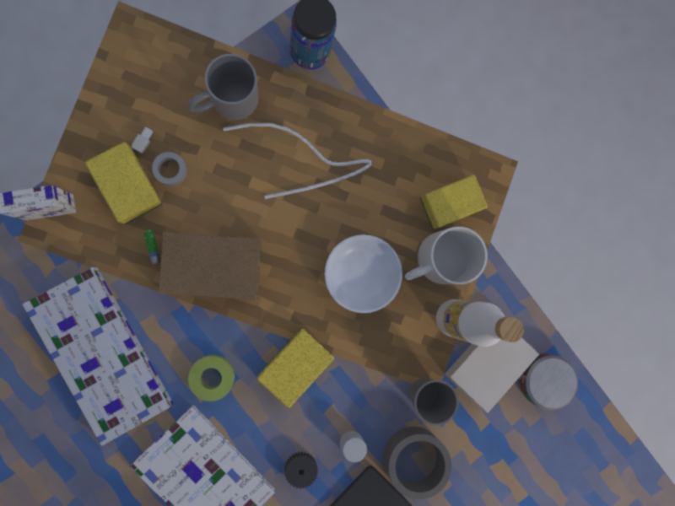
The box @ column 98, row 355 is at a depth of 85.9 centimetres.
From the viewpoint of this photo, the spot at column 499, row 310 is 79.4 centimetres away.
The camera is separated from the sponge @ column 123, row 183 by 86.6 centimetres.
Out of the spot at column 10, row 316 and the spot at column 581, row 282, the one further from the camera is the spot at column 581, row 282.
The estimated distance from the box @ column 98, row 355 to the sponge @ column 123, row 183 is 25.3 centimetres.
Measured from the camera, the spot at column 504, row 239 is 160.7 centimetres away.
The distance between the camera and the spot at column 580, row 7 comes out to 166.3 centimetres.
